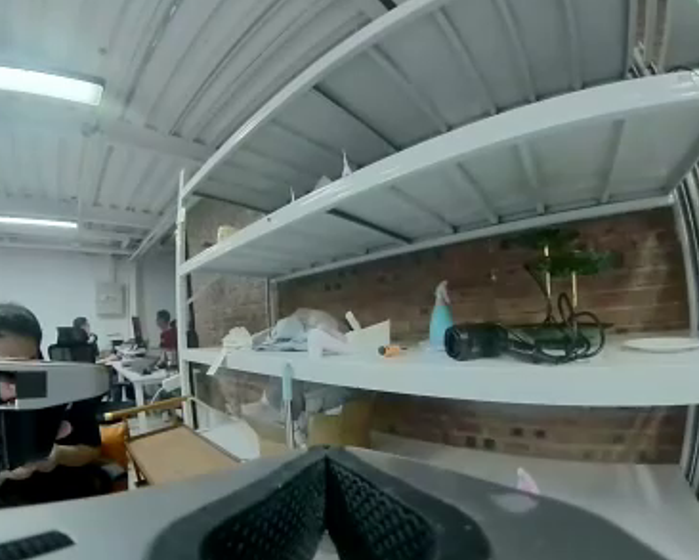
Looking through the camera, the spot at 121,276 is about 4.62m away.
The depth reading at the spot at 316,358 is 0.74m.
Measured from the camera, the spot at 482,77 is 0.83m away.
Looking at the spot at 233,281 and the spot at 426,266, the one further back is the spot at 233,281.
